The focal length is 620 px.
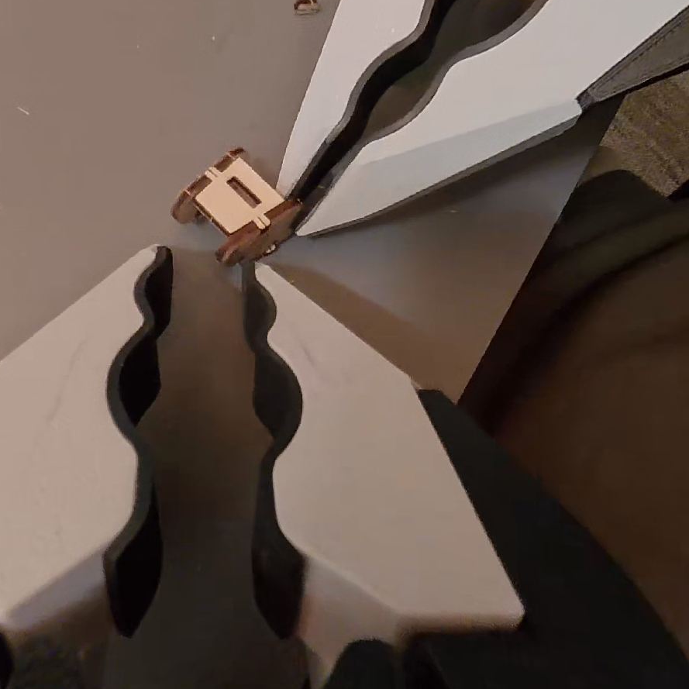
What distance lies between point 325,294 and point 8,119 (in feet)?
0.300

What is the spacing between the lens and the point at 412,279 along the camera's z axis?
181mm

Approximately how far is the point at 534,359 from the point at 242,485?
0.334 ft

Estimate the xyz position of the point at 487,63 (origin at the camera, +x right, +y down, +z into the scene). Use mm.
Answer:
(28, -58, 135)

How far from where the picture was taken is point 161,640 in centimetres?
12.8

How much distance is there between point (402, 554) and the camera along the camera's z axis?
7.4cm

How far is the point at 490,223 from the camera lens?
198 mm

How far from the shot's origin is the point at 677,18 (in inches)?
5.07

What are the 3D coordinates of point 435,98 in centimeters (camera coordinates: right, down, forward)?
(1.8, -5.2, 13.8)

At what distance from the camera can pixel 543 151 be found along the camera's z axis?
0.214 m

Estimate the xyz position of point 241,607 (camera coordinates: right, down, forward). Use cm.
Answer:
(-2.3, 5.8, 13.8)

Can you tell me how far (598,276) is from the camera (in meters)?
0.223

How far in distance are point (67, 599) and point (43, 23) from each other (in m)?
0.149

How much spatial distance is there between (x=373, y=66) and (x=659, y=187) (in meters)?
1.491

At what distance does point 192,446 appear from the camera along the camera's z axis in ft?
0.463

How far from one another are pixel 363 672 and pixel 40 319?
106mm

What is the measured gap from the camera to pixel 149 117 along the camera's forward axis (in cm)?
15.6
